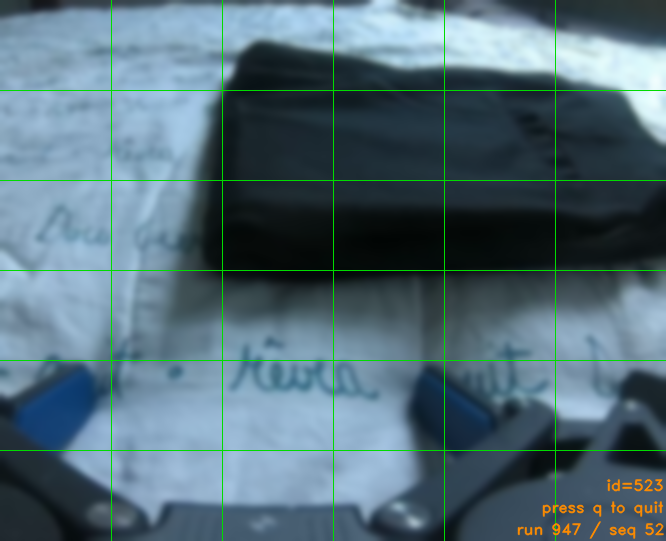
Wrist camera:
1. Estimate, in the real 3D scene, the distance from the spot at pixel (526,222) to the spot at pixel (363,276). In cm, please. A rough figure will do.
7
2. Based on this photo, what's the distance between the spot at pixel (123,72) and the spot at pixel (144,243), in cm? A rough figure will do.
23
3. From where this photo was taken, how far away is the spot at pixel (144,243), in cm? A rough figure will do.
18
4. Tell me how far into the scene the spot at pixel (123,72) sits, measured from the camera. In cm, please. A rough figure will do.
34
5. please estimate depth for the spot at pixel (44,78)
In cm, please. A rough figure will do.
32
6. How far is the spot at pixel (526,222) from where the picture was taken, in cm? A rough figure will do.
19
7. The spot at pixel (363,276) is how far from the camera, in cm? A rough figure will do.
18
